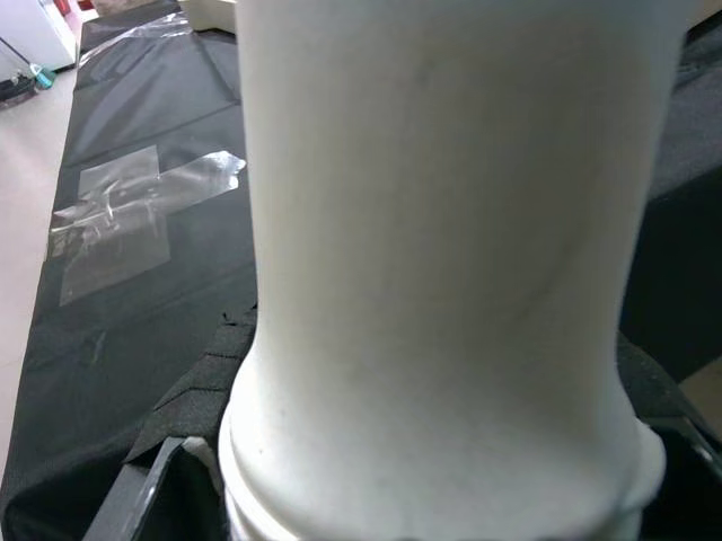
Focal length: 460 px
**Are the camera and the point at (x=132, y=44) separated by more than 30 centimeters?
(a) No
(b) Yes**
b

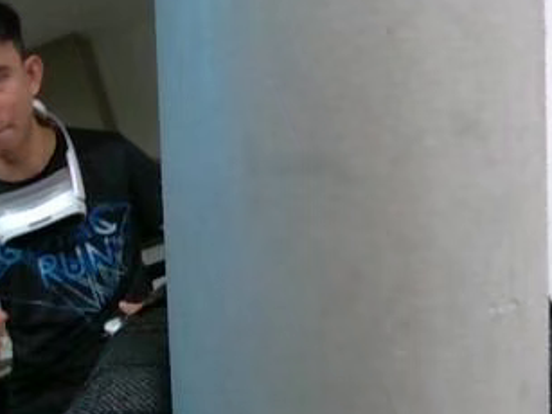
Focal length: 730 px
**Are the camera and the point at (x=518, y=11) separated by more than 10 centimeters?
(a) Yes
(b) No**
b

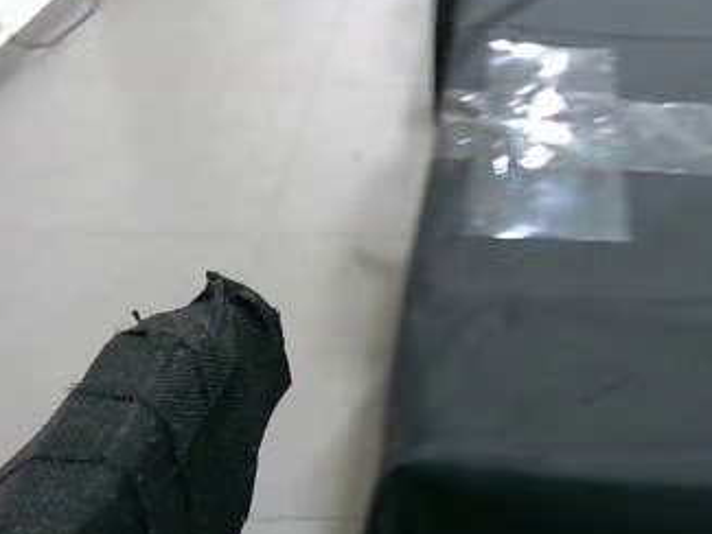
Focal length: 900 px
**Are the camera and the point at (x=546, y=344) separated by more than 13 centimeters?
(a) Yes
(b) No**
a

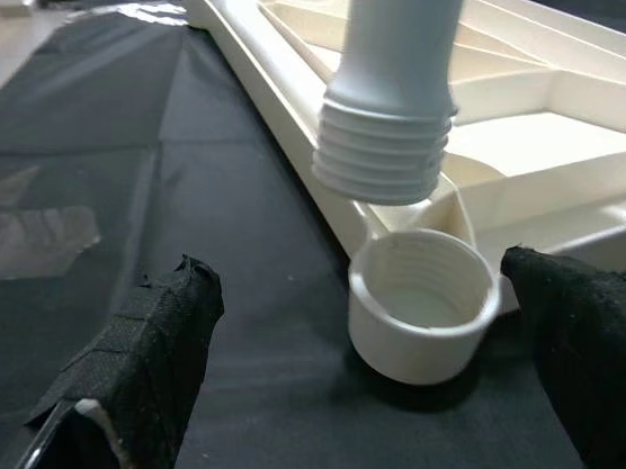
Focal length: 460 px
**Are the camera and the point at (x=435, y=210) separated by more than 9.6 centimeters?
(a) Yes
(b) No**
a

